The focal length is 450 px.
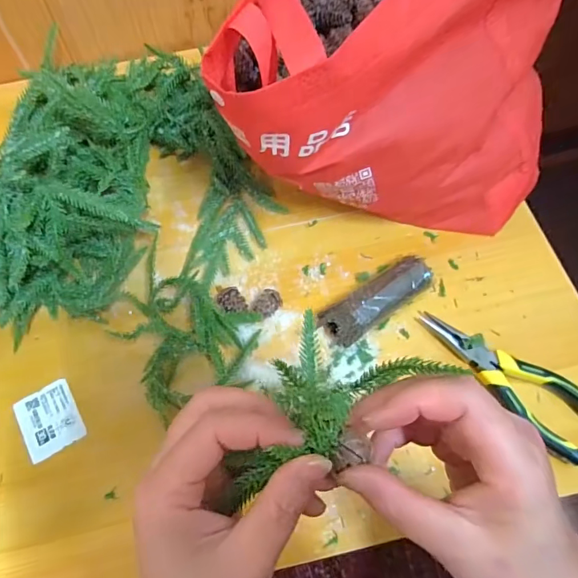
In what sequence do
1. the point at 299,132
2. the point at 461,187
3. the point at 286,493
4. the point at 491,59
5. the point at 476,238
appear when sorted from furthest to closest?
the point at 476,238 → the point at 461,187 → the point at 491,59 → the point at 299,132 → the point at 286,493

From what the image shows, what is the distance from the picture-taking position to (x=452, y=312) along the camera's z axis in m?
0.43

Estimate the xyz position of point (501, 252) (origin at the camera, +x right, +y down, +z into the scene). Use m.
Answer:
(0.209, -0.036, 0.460)

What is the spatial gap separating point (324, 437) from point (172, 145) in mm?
411

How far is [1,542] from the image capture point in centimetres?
34.3

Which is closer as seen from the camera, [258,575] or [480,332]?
[258,575]

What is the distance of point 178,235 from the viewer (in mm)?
467

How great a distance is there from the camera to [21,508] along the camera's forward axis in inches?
14.14

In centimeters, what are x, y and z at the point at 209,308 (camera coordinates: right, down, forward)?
(-7.0, 1.7, 39.5)

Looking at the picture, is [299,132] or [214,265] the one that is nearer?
[299,132]

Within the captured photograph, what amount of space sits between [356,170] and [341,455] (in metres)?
0.26

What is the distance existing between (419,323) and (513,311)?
0.295ft

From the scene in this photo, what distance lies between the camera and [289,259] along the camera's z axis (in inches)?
17.88

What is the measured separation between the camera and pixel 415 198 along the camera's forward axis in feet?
1.40

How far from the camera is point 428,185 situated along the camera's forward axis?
414mm

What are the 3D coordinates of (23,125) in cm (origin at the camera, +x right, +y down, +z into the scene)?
(-23.4, -14.3, 39.3)

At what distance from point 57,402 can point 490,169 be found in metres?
0.44

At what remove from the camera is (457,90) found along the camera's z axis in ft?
1.21

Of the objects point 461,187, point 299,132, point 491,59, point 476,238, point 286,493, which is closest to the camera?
point 286,493

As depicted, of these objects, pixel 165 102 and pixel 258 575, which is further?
pixel 165 102

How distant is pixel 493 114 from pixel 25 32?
1.742 ft

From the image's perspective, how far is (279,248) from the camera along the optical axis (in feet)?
1.51
